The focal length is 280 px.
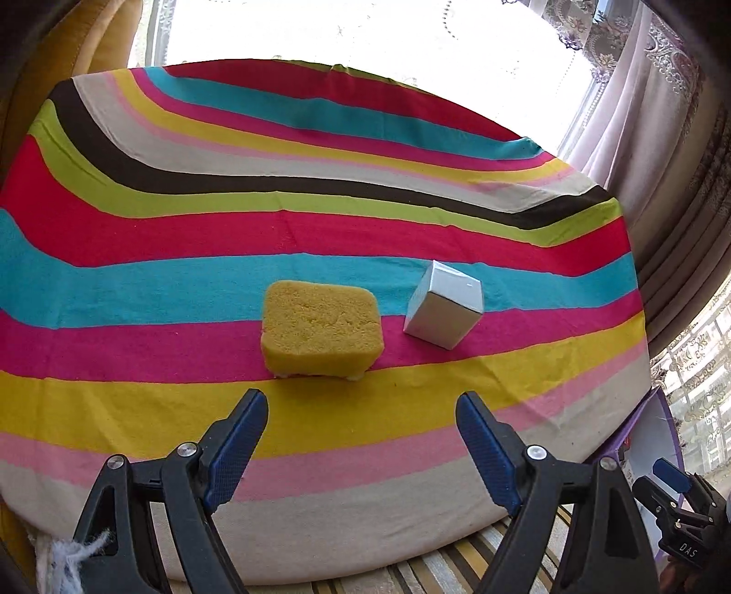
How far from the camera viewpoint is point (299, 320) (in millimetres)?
145

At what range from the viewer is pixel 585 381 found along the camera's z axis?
22.2cm

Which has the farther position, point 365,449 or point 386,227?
point 386,227

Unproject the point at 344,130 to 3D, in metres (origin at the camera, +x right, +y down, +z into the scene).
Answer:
(-0.029, -0.323, 0.416)

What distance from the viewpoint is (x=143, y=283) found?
0.537 feet

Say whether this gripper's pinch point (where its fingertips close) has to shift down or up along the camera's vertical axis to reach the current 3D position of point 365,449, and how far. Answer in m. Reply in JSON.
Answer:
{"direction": "down", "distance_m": 0.038}

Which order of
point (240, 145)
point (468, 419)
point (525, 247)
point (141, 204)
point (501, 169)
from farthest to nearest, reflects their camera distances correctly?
1. point (501, 169)
2. point (525, 247)
3. point (240, 145)
4. point (141, 204)
5. point (468, 419)

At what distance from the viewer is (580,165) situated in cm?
43.9

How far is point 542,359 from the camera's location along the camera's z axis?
0.220m

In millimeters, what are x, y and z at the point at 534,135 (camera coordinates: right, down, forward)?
(450, -465, 514)

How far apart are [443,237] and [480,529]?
0.926ft

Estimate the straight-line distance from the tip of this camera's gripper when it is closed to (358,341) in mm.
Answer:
27

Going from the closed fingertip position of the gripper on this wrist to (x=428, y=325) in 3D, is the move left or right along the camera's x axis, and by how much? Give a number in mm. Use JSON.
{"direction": "right", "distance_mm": 46}

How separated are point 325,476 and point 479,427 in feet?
0.275

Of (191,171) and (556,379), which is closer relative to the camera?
(556,379)

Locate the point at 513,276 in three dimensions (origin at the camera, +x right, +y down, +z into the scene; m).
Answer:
(0.179, -0.046, 0.293)

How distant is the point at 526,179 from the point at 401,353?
0.515 metres

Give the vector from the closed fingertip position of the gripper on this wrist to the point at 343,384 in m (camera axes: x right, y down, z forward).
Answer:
(-0.010, 0.006, 0.032)

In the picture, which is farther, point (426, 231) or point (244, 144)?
point (244, 144)

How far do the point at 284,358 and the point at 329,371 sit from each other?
0.088 feet

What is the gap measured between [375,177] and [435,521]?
38.8 cm

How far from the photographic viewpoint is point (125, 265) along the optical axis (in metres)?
0.167

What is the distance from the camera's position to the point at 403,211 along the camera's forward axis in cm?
31.4

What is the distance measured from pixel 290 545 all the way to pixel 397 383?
4.53 inches

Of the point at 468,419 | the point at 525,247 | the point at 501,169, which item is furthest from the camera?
the point at 501,169

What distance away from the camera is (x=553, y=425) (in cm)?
17.8

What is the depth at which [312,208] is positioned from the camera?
0.268 meters
